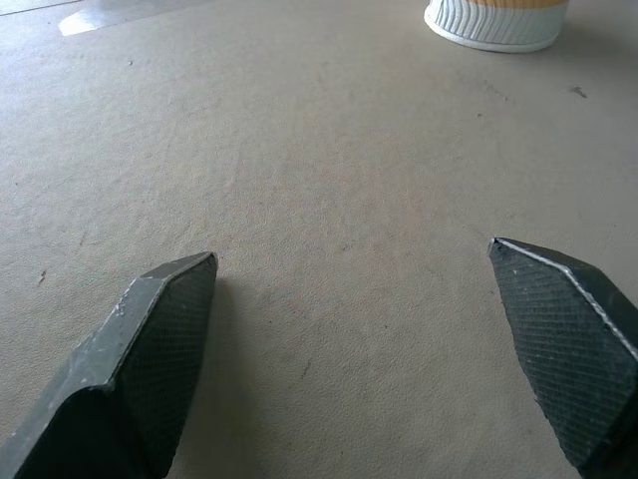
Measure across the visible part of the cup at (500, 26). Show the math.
Actual size: about 6.5 cm
Edge pixels: (429, 26), (561, 26)
Size in pixels = 561 - 429 = 132 px
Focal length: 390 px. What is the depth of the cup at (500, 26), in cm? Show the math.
Distance = focal length * actual size / size in pixels = 390 * 6.5 / 132 = 19.2 cm
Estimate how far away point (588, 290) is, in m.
0.067
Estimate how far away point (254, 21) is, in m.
0.210
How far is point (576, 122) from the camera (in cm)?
15.8
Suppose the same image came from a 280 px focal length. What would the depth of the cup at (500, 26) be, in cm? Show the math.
Distance = focal length * actual size / size in pixels = 280 * 6.5 / 132 = 13.8 cm
